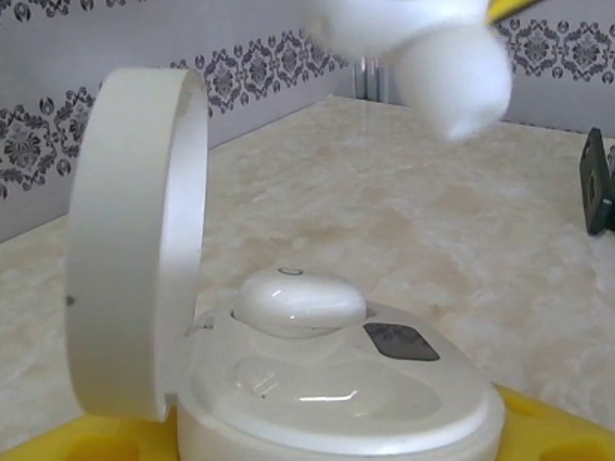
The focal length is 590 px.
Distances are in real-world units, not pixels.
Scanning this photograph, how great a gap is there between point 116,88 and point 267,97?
66.7 cm

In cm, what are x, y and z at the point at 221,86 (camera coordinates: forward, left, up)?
(65.4, 9.6, 16.1)

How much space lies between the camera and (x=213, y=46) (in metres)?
0.629

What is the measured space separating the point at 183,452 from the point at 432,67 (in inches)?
2.10

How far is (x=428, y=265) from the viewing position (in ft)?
1.390

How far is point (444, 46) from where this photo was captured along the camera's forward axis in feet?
0.194

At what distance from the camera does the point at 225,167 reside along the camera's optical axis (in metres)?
0.612

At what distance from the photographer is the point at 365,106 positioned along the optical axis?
2.528ft

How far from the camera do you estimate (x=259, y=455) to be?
0.211 ft

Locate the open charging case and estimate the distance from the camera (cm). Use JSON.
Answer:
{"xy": [331, 430], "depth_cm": 6.5}

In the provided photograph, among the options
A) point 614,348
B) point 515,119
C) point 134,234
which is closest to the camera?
point 134,234

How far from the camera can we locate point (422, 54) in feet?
0.197

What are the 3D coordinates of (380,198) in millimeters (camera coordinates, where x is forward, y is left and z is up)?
(525, -66, 29)

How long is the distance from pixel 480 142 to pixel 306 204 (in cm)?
23.3

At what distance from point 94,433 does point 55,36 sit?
487 mm

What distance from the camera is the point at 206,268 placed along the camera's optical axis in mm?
438

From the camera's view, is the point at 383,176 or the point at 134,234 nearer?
the point at 134,234

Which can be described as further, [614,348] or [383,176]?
[383,176]
